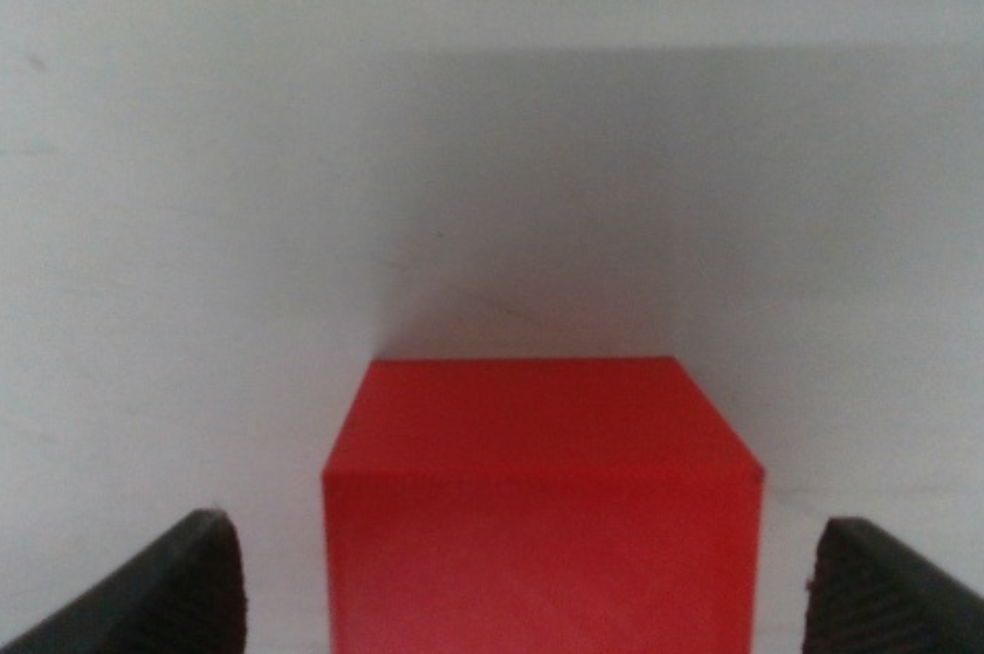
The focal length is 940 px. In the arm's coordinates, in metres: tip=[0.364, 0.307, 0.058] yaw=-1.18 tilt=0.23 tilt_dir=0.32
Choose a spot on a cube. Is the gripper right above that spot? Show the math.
Cube: pixel (536, 525)
Where the gripper would land: (517, 592)
Error right in the picture ≈ 0.001 m
Error up in the picture ≈ 0.014 m
Picture right, in the arm's axes = (cos(yaw), sin(yaw)) = (cos(-1.18), sin(-1.18)) = (0.381, -0.925)
Picture up, in the arm's axes = (-sin(yaw), cos(yaw)) = (0.925, 0.381)
Move = error right × picture right + error up × picture up = 0.001 × (0.381, -0.925) + 0.014 × (0.925, 0.381) = (0.013, 0.004) m
Goal = tip + move = (0.364, 0.307) + (0.013, 0.004) = (0.377, 0.311) m
Distance to move = √(0.013² + 0.004²) = 0.014 m
Lined up (within 0.02 m)? 0.014 < 0.02, so yes
